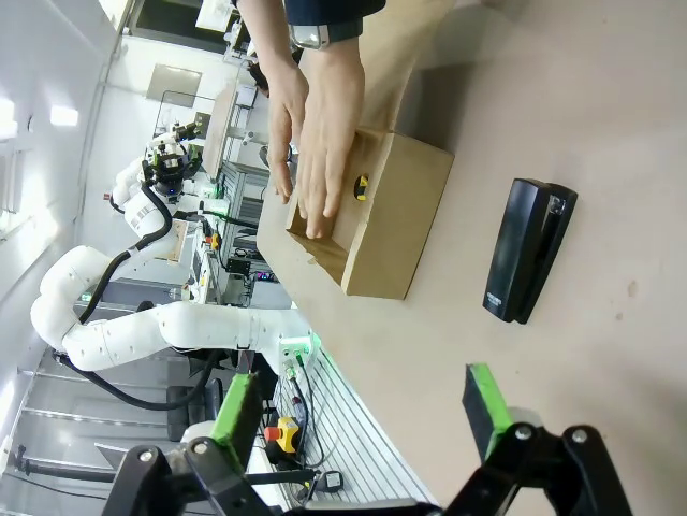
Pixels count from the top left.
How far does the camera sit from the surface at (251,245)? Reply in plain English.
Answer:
Looks like 2357 millimeters.
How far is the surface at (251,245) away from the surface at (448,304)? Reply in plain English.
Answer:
Best guess: 2081 millimeters.
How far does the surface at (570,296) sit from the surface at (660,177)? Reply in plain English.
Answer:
They're about 118 millimeters apart.
